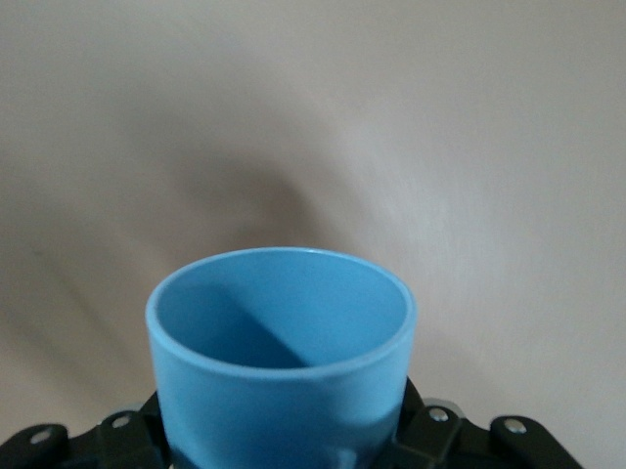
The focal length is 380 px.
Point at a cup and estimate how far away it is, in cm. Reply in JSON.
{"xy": [281, 344], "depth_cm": 15.4}
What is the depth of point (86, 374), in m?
0.275
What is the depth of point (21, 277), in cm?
26.6
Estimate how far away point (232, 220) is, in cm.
25.3
